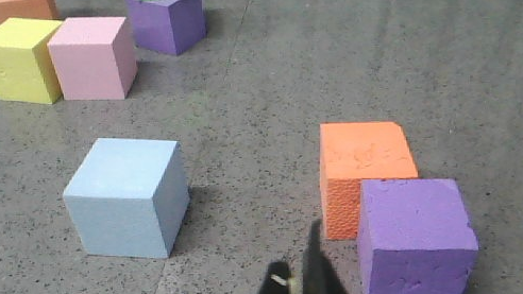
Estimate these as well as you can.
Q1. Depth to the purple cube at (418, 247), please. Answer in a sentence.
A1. The scene depth at the purple cube at (418, 247) is 29.4 cm.

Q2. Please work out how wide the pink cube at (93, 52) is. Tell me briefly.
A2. The pink cube at (93, 52) has a width of 8.2 cm.

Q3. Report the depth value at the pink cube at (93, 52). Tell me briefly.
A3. The depth of the pink cube at (93, 52) is 49.2 cm.

